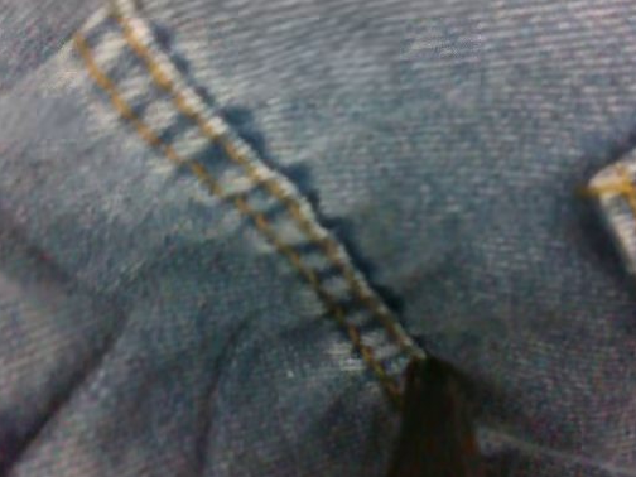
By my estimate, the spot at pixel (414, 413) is 4 in from the camera.
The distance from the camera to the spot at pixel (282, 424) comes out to 4 in.
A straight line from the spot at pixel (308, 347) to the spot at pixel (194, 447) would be 1 in long.
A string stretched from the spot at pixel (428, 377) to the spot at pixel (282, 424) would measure 1 in.
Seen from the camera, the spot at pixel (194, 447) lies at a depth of 4 in.
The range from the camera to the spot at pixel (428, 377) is 5 in.
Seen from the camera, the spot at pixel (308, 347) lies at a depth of 5 in.
